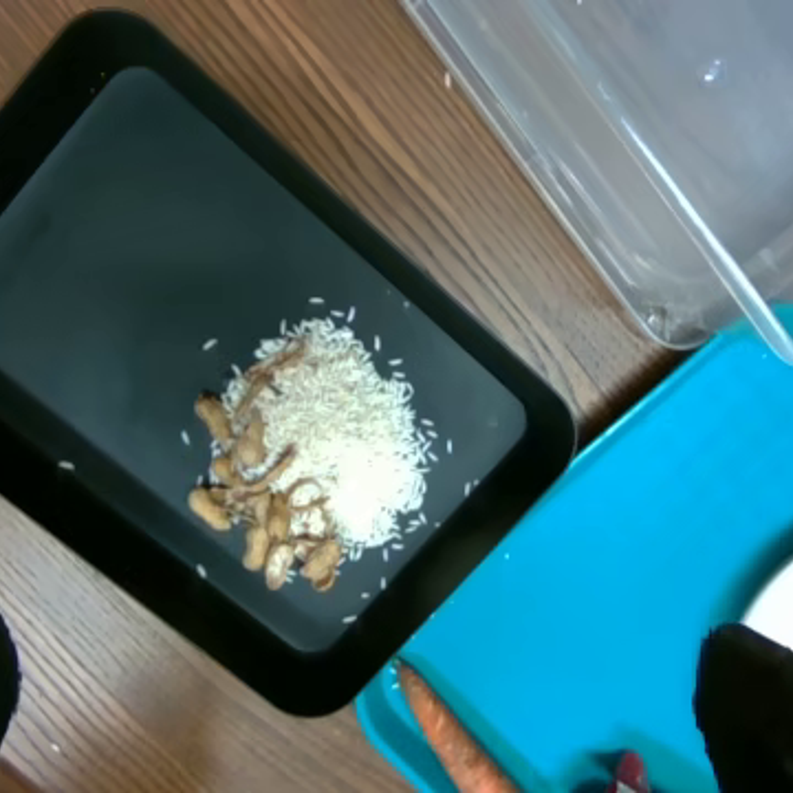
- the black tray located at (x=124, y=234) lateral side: Left.
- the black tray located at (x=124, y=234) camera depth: 32.1 cm.
